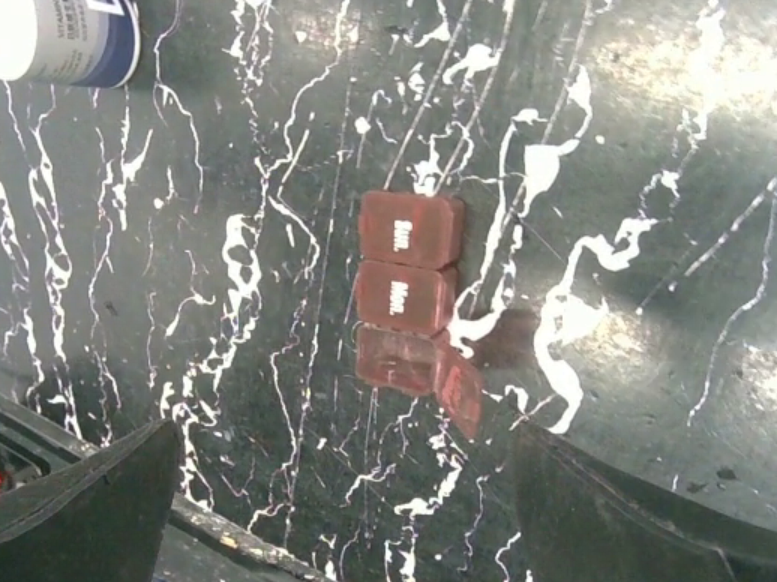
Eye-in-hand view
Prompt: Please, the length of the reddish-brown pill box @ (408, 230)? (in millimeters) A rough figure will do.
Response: About 42 millimeters.

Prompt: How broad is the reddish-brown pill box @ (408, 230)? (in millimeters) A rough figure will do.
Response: About 28 millimeters.

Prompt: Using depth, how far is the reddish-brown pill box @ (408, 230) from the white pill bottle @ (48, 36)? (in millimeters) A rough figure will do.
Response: About 185 millimeters.

